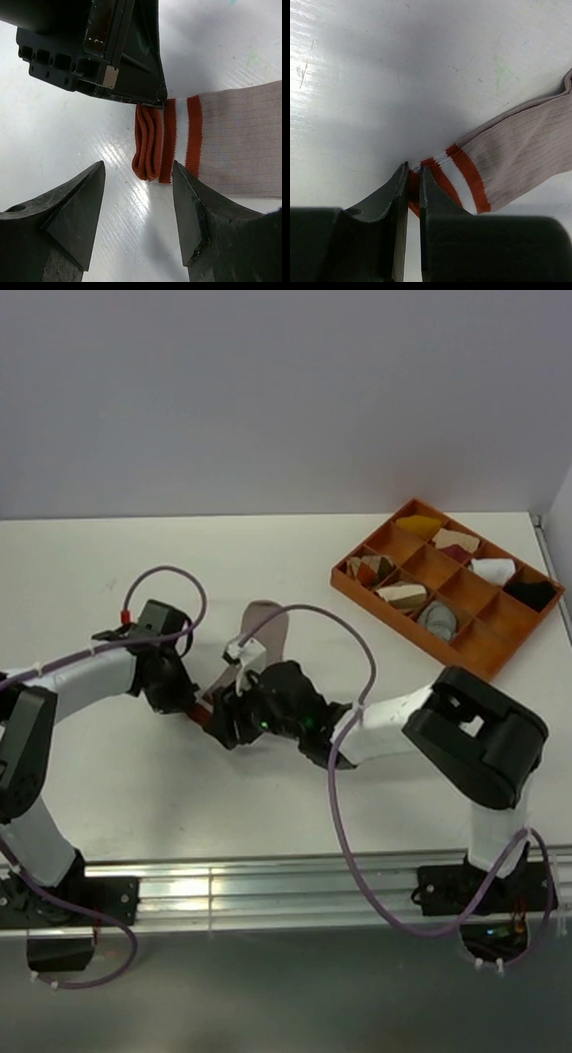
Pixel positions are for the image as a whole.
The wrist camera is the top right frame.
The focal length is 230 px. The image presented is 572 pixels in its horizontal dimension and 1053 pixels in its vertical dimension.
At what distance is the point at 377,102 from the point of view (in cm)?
12.5

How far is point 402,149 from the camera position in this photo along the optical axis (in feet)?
0.477

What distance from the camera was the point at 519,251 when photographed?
0.100 ft

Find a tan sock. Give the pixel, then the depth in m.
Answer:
(543, 147), 0.175 m

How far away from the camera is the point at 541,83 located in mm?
147

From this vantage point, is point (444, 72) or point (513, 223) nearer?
point (513, 223)

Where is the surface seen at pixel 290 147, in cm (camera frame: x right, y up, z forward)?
(-7.8, -0.3, 12.4)

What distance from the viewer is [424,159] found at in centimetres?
15.4

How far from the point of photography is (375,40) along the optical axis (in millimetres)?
108

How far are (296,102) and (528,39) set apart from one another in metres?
0.129

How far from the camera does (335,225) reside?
0.032m

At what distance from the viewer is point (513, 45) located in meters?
0.128

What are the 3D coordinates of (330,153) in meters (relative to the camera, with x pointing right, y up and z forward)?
(-0.059, -0.007, 0.133)

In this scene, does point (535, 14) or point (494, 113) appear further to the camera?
point (494, 113)

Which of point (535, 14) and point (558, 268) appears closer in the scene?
point (558, 268)

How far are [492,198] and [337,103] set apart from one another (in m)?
0.141

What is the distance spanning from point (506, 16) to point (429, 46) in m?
0.043

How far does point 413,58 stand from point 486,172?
0.322 feet
